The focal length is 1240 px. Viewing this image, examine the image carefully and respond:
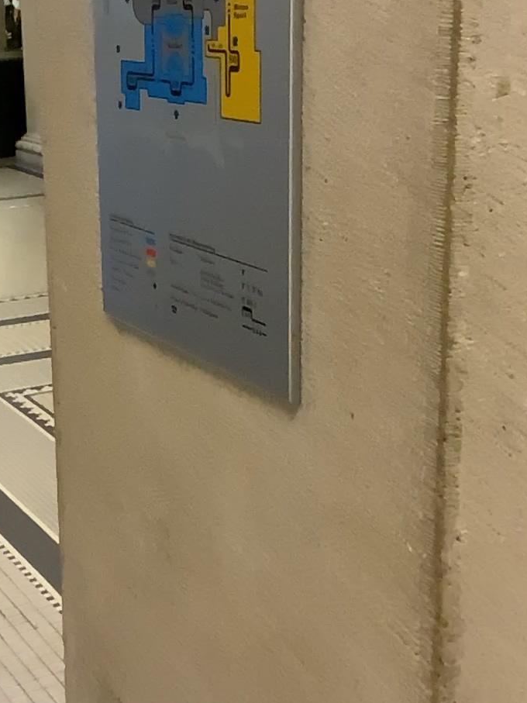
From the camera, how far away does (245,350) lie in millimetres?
1283

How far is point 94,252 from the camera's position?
1.57 meters

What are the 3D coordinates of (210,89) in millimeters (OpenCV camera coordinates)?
(-54, -267, 1250)

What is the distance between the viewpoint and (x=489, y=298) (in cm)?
105

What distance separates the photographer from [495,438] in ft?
3.59

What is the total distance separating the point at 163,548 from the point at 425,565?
1.68ft

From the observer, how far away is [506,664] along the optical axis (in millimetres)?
1170

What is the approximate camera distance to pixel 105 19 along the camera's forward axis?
1.45 m

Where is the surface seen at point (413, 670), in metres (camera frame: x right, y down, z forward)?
(0.13, 0.29, 1.15)

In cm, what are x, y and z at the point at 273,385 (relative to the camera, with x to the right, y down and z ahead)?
(1, 3, 125)

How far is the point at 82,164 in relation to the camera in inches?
61.6

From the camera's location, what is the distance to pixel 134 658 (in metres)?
1.68

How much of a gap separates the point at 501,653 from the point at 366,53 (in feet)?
1.81

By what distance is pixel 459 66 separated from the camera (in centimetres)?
98
